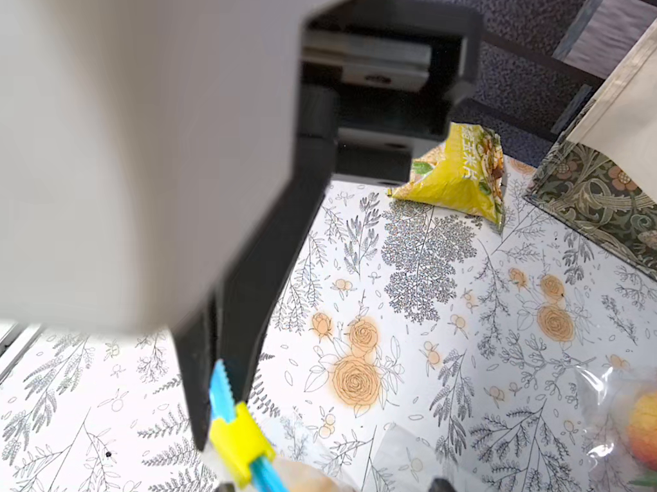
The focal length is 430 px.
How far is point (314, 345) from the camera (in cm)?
38.2
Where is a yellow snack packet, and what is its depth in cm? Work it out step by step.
Pixel: (457, 173)
Edges: (445, 206), (470, 124)
Apparent span = √((470 - 445)² + (206 - 124)²) = 86 px
Real span ≈ 9.7 cm
Depth = focal length · real span / apparent span = 430 · 9.7 / 86 = 48.5 cm
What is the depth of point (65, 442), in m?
0.31
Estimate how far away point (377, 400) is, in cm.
36.7
